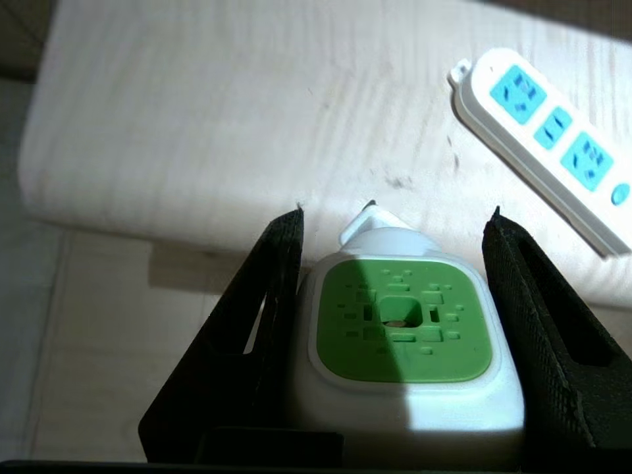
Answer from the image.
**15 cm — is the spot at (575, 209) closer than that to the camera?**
no

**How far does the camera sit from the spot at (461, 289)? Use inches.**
3.3 in

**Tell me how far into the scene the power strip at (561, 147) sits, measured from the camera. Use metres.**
0.269 m

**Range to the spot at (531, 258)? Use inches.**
3.5 in

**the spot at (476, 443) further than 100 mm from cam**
no

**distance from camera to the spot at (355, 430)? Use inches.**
2.6 in

